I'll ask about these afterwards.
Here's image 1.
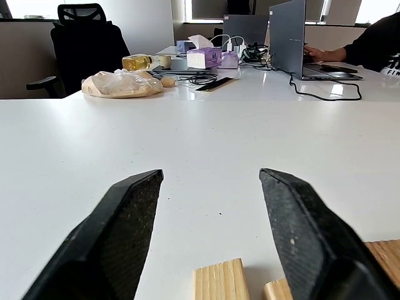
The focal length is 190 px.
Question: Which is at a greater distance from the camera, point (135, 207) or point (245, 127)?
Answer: point (245, 127)

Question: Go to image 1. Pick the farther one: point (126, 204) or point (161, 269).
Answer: point (161, 269)

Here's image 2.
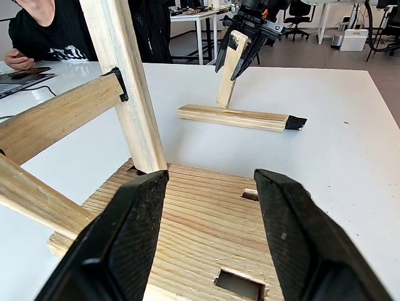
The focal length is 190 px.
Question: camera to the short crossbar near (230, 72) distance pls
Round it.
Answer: roughly 30 cm

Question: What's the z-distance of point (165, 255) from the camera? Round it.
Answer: roughly 17 cm

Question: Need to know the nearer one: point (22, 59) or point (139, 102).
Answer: point (139, 102)

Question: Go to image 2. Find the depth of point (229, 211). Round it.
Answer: roughly 20 cm

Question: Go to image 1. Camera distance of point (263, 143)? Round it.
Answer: roughly 35 cm

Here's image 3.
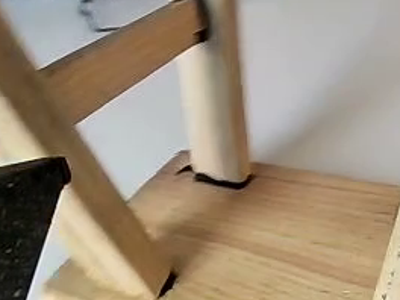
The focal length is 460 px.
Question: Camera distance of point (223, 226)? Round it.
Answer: roughly 26 cm

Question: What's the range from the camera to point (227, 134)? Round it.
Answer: roughly 26 cm

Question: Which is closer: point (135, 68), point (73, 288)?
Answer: point (135, 68)

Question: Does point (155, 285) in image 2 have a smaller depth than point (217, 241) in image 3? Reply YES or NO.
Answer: YES

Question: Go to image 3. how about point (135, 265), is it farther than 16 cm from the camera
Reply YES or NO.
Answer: YES

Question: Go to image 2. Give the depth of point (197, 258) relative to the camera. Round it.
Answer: roughly 17 cm

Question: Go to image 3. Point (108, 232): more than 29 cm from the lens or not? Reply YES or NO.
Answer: NO

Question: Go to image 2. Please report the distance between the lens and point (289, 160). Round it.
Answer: roughly 27 cm

